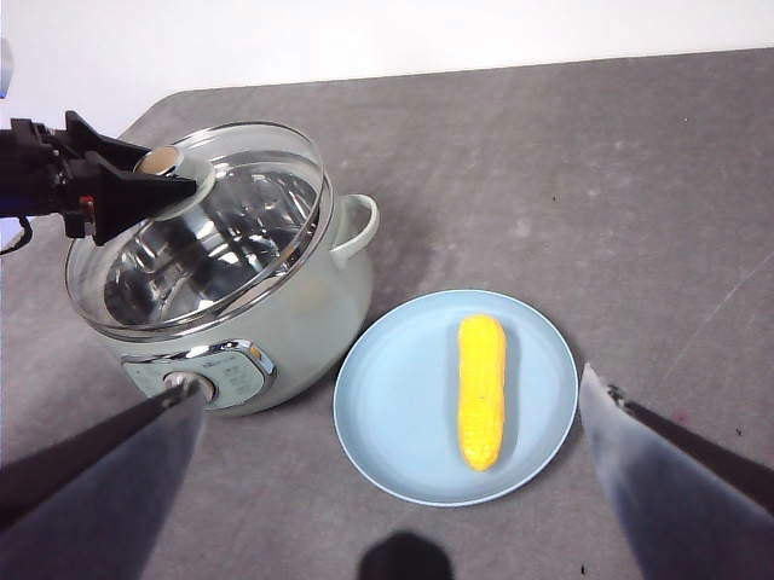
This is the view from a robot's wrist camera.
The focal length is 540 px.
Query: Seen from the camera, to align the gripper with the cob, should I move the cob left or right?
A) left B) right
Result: A) left
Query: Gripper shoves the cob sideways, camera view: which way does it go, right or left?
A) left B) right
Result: B) right
